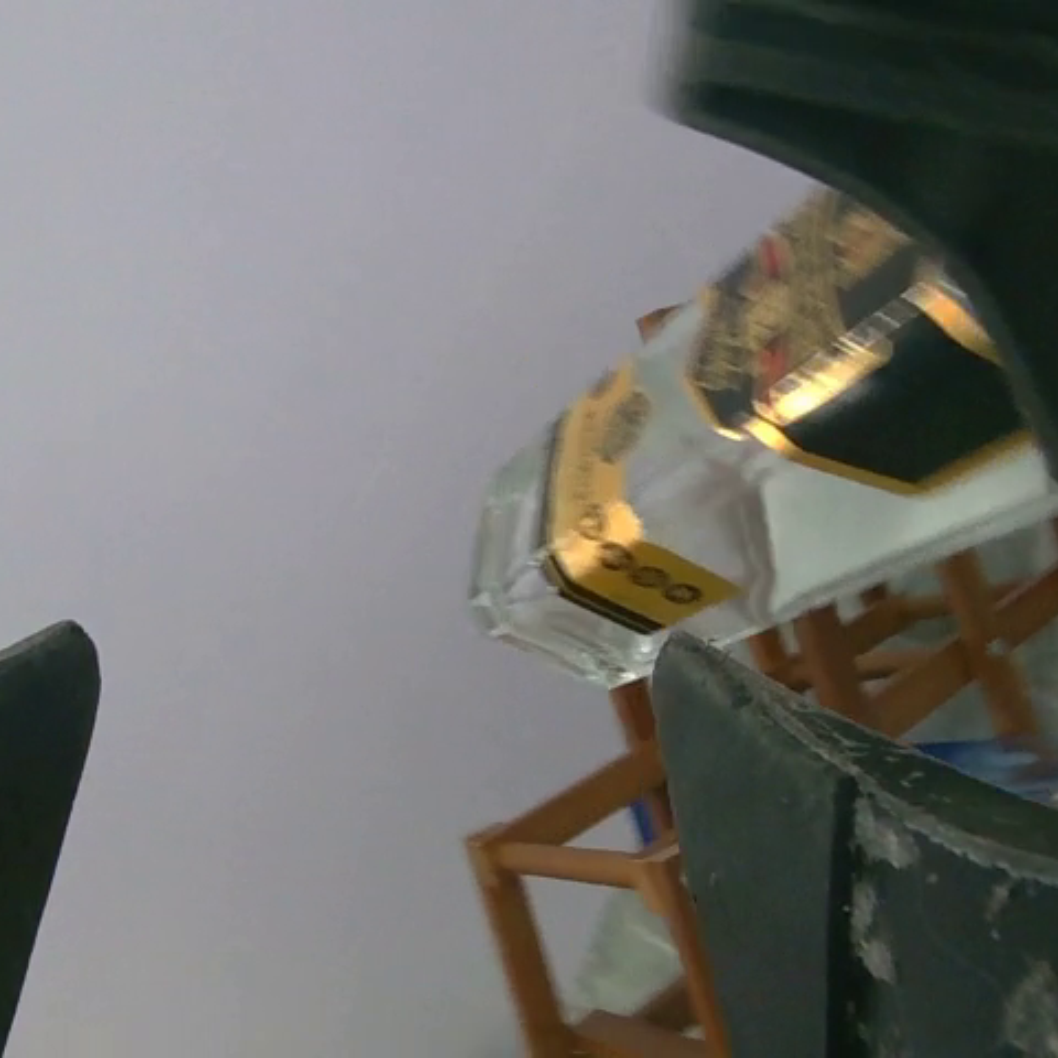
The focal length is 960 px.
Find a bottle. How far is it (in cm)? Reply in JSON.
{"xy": [794, 452], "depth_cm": 18.6}
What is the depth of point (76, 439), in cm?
57.8
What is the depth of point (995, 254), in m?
0.121
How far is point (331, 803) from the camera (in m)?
0.625
